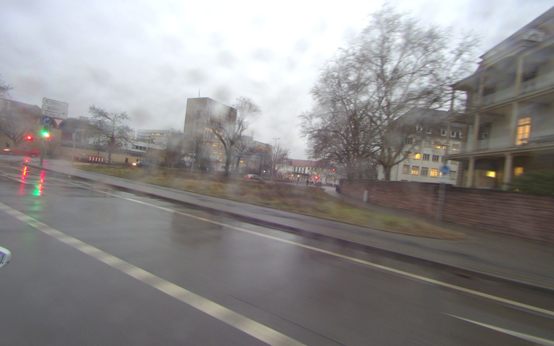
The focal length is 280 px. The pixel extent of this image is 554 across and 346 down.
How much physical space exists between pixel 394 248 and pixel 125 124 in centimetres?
2573

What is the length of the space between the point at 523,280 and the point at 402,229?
472 centimetres

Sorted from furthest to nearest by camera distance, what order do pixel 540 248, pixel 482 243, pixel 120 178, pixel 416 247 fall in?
pixel 120 178 > pixel 540 248 > pixel 482 243 > pixel 416 247

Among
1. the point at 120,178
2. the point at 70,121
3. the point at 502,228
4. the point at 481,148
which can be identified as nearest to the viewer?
the point at 502,228

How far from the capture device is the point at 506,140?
94.5 feet

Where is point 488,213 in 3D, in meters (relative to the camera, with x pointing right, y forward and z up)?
(11.17, 15.17, -1.66)

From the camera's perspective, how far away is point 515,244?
11.5 metres

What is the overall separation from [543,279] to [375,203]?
68.7ft

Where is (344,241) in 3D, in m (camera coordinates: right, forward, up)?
(1.97, 8.53, -1.75)

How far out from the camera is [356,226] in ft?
36.3

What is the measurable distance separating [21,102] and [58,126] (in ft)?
8.91

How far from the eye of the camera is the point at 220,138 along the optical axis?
3724 centimetres

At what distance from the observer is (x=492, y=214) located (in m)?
14.9

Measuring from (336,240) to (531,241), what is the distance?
36.5 feet

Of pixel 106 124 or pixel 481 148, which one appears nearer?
pixel 106 124

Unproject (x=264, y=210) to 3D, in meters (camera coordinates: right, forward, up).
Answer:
(-0.60, 12.54, -1.24)

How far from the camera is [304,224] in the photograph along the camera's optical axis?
1023 centimetres

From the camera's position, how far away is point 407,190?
21.7 m

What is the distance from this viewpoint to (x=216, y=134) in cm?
3715

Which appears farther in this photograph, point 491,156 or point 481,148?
point 481,148

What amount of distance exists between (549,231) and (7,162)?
34.1m

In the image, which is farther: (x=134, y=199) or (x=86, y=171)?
(x=86, y=171)

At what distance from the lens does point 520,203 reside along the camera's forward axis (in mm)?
13778
